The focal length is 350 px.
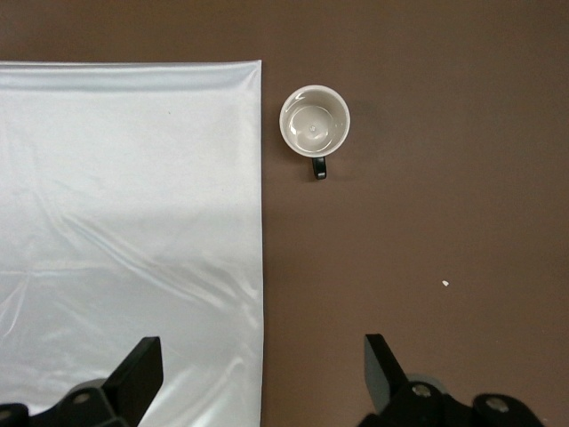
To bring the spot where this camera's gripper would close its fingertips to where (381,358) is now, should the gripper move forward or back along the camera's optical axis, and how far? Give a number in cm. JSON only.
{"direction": "back", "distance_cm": 3.5}

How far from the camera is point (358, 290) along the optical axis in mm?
585

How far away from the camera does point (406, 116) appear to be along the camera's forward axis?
563 mm

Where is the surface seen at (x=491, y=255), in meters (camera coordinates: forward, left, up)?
(0.577, -0.345, -0.069)

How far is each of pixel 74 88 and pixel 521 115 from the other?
73.4cm

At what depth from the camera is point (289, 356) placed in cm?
59.9

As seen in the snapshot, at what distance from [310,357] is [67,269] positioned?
0.436 metres

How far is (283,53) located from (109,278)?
1.533ft

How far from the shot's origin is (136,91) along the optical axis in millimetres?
557

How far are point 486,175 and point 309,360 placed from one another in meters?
0.433

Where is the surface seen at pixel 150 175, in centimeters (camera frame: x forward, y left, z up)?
(56.5, 22.4, 6.5)

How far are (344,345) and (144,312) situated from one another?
13.56 inches

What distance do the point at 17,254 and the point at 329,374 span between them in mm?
566

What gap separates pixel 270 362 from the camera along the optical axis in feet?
1.980

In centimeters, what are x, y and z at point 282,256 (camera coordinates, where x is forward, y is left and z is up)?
(58.7, 0.8, -7.1)

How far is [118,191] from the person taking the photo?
0.568 meters

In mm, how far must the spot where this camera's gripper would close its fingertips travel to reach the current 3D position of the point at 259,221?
412

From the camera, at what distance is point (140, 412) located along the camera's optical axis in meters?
0.128

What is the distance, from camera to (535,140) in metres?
0.561

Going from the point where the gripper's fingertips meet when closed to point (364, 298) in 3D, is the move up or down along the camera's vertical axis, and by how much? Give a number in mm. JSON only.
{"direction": "down", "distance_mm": 83}

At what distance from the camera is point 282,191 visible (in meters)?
0.578

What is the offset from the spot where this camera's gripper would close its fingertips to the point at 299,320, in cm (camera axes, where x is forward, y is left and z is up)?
(42.9, -3.2, -12.3)
